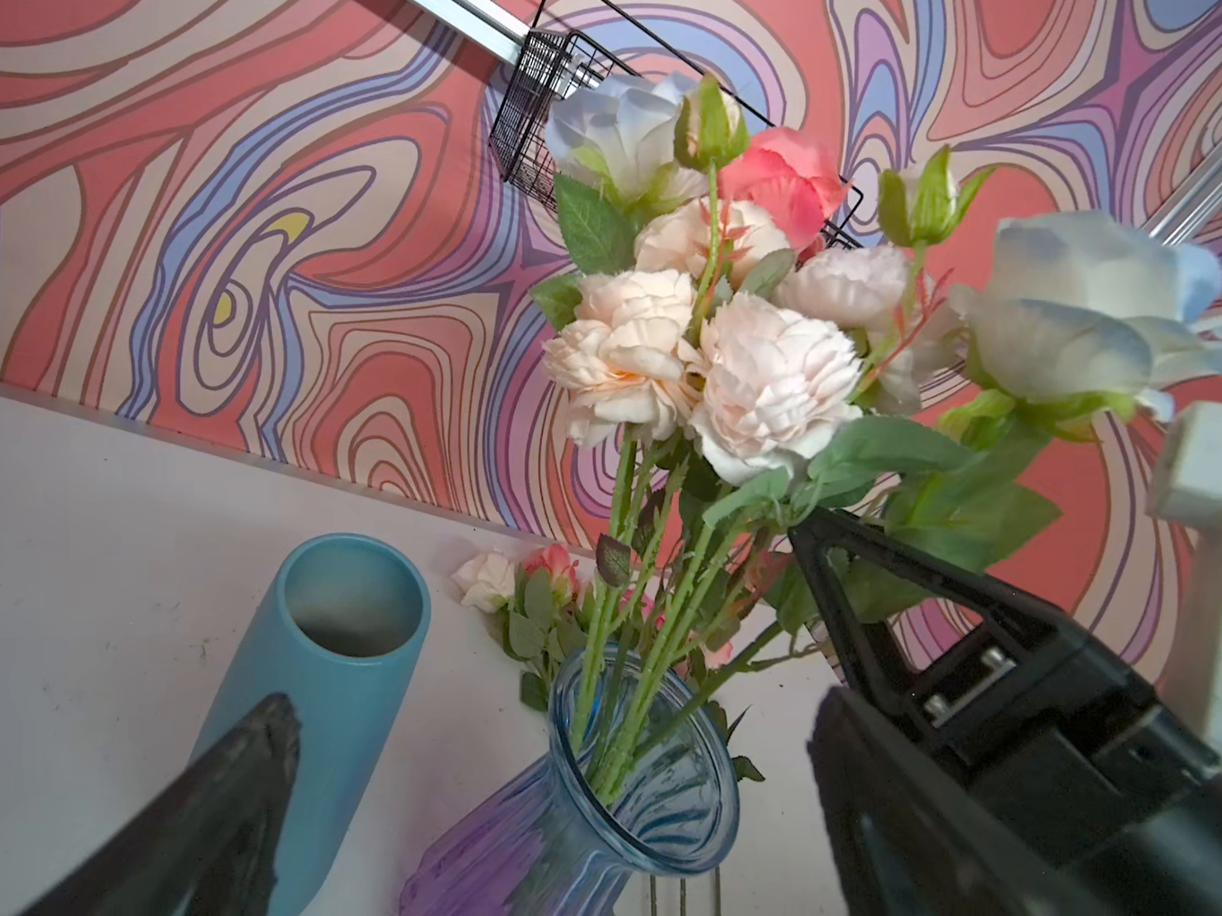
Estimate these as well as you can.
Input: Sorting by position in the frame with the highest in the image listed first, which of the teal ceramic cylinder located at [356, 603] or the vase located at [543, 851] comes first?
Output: the teal ceramic cylinder
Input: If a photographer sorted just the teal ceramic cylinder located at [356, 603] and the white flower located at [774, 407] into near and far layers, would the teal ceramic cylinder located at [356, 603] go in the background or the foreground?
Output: the background
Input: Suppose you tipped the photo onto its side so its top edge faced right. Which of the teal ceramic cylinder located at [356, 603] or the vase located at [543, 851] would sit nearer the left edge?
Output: the vase
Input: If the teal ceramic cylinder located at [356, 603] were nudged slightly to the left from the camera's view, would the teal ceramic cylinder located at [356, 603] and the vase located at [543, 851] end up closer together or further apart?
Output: further apart
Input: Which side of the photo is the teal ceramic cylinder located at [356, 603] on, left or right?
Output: left
